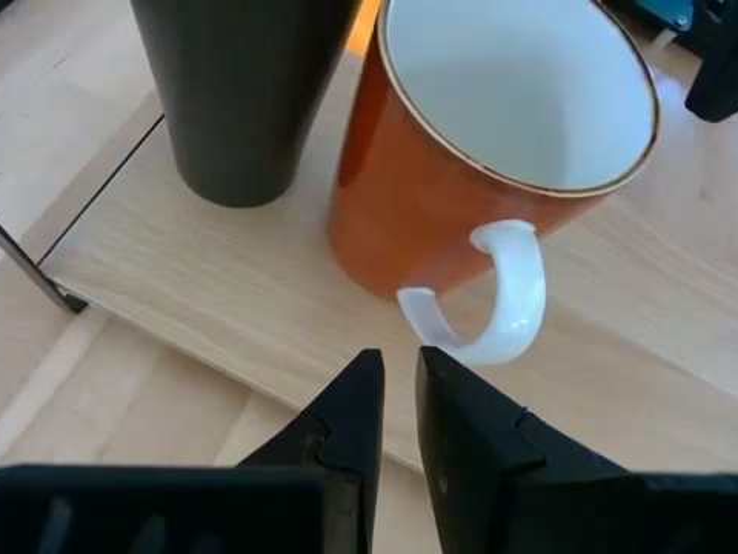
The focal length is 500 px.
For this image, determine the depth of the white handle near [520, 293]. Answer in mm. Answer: 119 millimetres, roughly.
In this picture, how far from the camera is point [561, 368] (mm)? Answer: About 256 millimetres from the camera.
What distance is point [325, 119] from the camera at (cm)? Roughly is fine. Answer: Depth: 27 centimetres.
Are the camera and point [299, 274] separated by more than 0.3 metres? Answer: No.
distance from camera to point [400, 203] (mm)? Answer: Roughly 155 millimetres.
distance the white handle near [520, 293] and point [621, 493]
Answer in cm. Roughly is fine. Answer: ~8 centimetres
